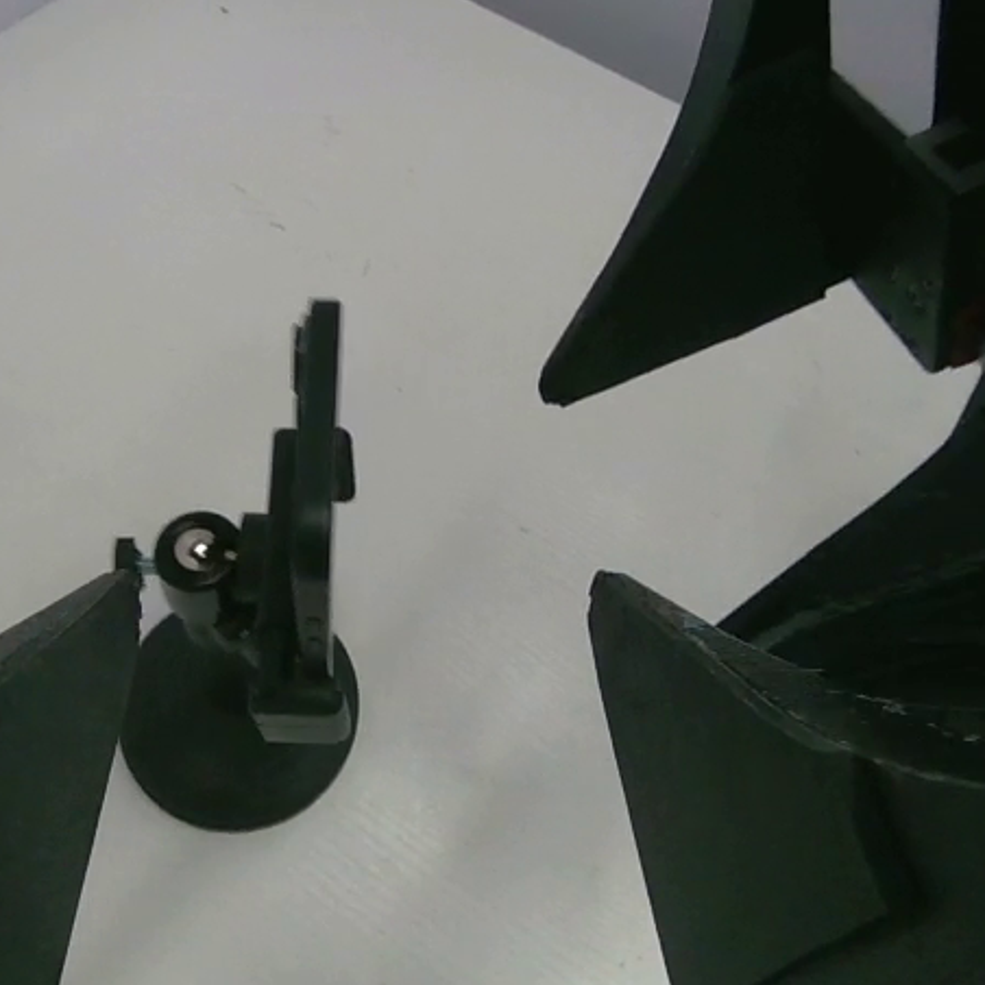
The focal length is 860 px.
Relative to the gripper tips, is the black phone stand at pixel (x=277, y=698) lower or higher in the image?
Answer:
lower
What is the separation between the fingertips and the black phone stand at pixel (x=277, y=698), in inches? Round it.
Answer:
3 inches
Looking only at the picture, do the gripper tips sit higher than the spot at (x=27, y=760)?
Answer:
yes
